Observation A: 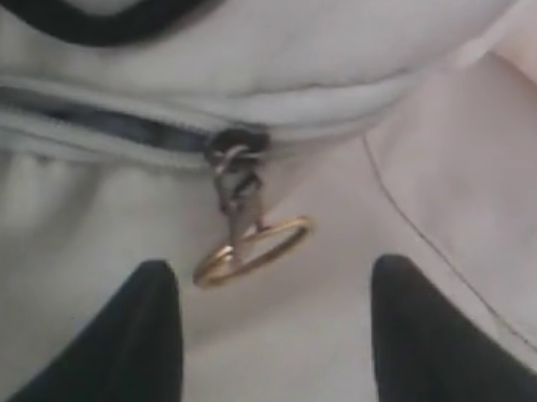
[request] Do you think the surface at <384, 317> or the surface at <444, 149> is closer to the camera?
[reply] the surface at <384, 317>
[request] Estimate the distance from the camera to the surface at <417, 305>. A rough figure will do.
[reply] 10 cm
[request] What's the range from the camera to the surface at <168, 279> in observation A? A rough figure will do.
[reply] 11 cm
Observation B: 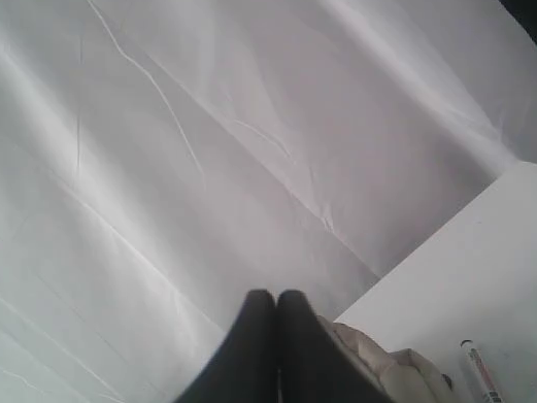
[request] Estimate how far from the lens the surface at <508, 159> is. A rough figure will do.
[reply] 81 cm
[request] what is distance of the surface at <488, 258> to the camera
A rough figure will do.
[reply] 59 cm
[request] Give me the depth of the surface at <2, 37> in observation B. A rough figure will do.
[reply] 73 cm
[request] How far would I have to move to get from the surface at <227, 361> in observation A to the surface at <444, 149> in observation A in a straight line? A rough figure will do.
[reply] 10 cm
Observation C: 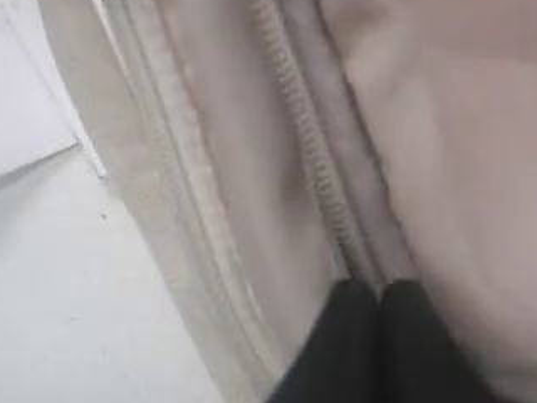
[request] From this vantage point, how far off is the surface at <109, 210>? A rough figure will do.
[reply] 30 cm
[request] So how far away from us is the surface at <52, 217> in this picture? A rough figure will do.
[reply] 30 cm
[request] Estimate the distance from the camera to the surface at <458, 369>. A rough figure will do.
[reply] 9 cm
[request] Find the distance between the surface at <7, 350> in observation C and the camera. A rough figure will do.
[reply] 31 cm
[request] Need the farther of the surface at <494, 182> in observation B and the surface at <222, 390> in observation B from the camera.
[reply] the surface at <494, 182> in observation B
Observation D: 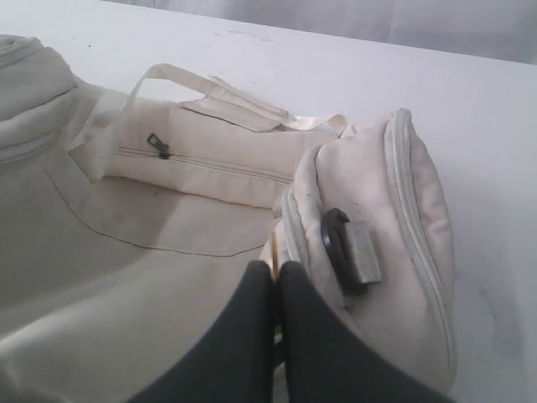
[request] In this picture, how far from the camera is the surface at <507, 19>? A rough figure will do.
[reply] 64 cm
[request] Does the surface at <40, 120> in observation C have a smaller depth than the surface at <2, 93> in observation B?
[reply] yep
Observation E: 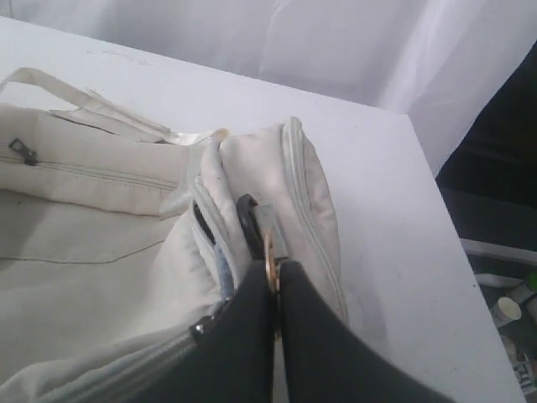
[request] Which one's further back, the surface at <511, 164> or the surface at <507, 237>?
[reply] the surface at <511, 164>
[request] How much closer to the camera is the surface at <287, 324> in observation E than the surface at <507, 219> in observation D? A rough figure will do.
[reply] 35 cm
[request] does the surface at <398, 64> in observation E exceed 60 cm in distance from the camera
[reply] yep
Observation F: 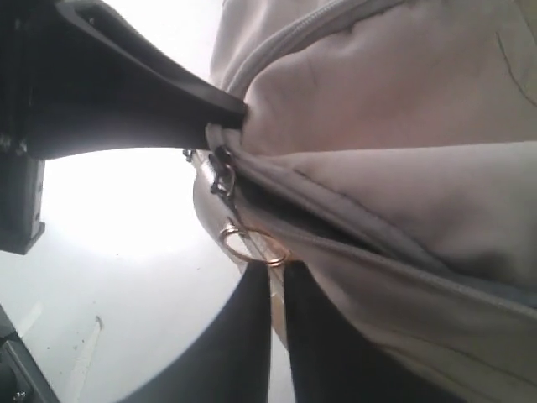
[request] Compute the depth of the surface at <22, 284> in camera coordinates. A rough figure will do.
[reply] 51 cm
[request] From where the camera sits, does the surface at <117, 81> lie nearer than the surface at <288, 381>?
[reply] yep
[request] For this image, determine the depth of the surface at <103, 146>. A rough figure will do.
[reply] 17 cm
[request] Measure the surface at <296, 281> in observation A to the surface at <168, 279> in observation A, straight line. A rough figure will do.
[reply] 13 cm
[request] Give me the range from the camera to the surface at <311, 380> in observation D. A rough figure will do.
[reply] 6 cm
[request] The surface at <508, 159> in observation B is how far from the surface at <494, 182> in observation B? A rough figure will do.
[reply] 8 cm
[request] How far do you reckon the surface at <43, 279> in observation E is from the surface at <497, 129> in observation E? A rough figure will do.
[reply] 187 cm
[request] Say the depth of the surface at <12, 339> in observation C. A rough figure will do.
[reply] 31 cm
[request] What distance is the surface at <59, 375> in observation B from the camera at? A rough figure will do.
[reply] 81 cm
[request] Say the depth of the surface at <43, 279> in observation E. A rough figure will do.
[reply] 33 cm
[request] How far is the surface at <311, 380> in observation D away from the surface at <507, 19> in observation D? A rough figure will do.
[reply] 73 cm
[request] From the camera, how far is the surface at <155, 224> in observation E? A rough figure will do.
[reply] 39 cm
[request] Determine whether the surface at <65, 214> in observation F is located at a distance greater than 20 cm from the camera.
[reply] yep
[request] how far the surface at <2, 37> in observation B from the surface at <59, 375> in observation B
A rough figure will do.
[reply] 52 cm
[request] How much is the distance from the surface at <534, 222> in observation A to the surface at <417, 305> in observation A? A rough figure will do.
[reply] 17 cm
